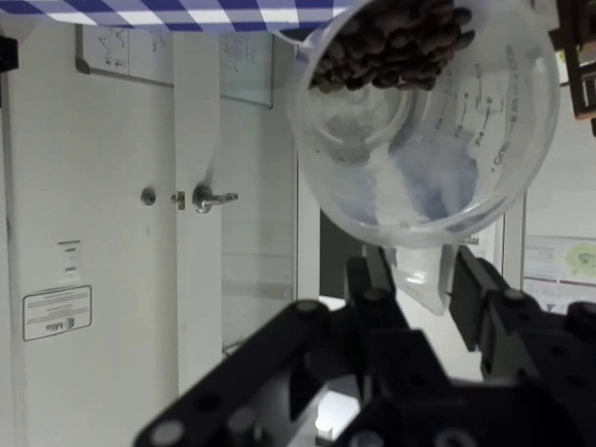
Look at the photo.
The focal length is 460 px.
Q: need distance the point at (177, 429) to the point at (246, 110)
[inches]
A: 122.5 in
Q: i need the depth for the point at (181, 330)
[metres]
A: 2.751 m
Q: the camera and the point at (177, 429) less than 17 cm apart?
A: yes
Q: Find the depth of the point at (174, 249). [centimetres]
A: 267.0 cm
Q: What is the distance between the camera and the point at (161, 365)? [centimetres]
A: 271.5 cm
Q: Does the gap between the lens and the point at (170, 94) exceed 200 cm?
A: yes
